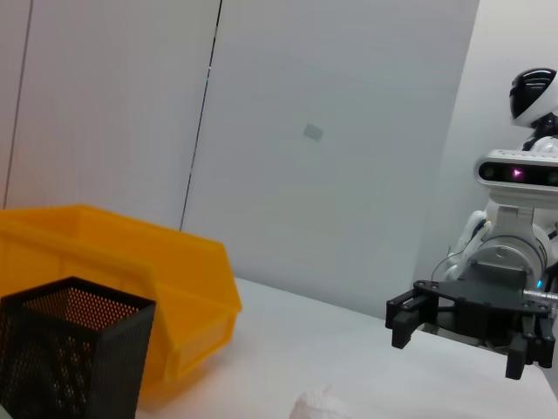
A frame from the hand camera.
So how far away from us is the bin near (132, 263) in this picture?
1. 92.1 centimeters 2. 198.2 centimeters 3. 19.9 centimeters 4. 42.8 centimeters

4

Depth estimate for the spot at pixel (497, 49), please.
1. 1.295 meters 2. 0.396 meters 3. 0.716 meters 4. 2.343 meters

4

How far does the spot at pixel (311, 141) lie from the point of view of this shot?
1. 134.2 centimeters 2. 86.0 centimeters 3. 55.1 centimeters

2

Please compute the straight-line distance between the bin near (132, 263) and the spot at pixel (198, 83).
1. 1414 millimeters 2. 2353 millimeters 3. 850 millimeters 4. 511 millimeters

4

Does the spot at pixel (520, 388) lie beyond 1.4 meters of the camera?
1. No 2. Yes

1

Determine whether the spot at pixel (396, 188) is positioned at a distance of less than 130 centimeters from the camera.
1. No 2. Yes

2

